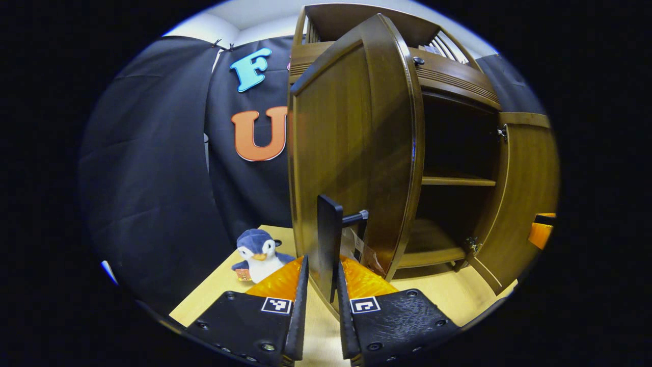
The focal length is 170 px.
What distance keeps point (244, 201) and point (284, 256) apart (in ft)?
1.679

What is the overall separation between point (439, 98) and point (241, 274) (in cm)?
69.4

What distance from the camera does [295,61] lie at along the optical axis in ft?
0.802

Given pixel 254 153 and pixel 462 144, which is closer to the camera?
pixel 462 144

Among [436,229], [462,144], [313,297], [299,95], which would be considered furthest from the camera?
[436,229]

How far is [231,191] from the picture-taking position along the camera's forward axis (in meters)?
0.768

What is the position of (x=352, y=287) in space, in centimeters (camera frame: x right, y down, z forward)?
(1.6, 7.0, 7.8)

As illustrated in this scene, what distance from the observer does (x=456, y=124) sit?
0.410m

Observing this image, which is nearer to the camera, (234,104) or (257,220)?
(234,104)

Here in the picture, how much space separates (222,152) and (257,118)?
25.3cm

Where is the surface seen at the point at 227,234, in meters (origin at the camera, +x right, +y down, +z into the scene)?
(-0.579, 0.339, 0.800)

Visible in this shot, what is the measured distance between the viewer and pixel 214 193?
2.327ft

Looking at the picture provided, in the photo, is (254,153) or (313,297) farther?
(254,153)

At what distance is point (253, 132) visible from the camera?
68.2cm

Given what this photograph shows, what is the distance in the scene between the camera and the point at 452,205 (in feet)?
1.682

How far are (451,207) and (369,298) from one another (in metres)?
0.674

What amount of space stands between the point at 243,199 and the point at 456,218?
99.9 cm

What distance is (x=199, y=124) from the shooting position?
548 mm

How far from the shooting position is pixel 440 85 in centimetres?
21.2

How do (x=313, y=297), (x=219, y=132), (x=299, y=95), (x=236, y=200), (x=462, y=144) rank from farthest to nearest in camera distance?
1. (x=236, y=200)
2. (x=219, y=132)
3. (x=462, y=144)
4. (x=313, y=297)
5. (x=299, y=95)

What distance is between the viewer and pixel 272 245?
0.371m

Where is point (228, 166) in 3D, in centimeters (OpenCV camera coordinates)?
(-48.0, -9.5, 69.9)

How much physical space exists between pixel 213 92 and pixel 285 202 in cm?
78.1
